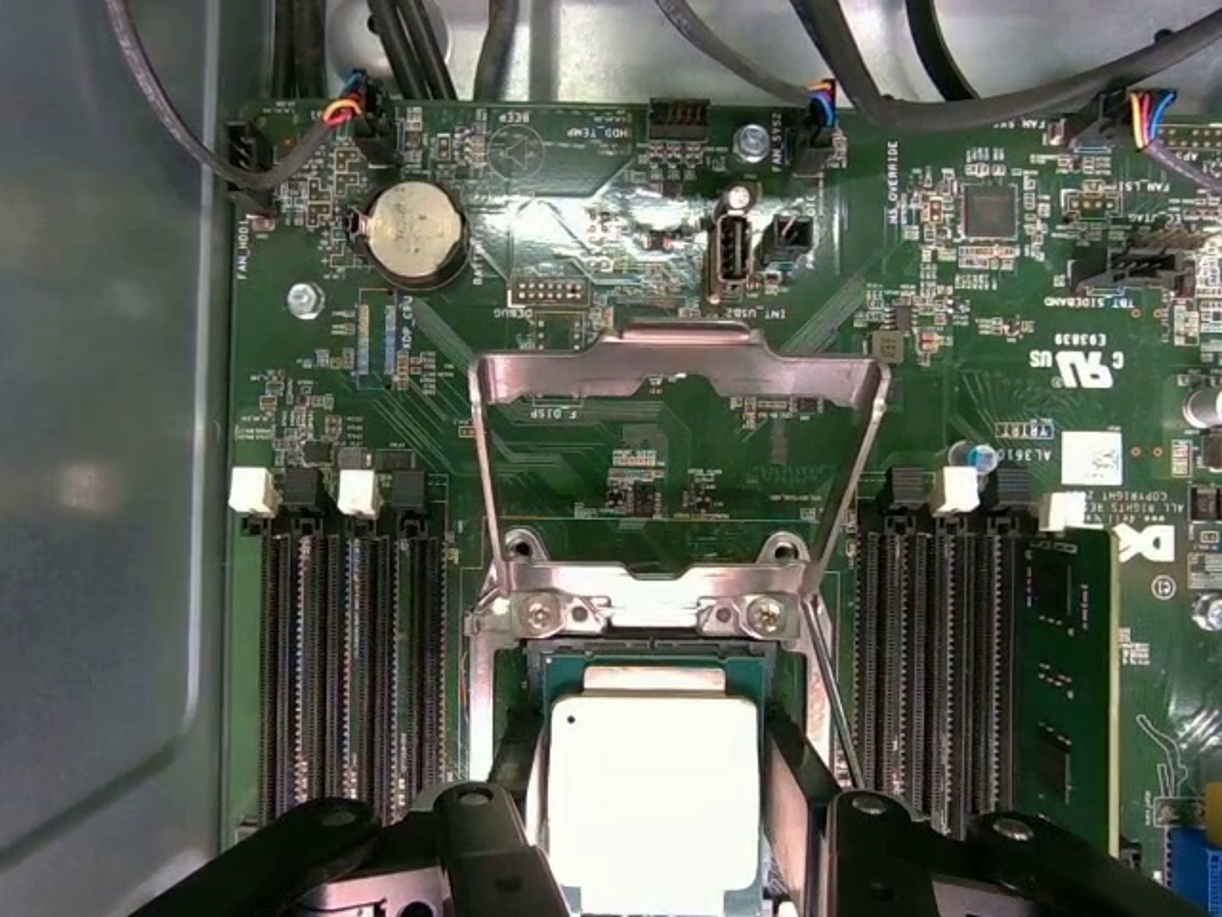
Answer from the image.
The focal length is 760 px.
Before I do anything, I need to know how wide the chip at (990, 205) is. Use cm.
1.2
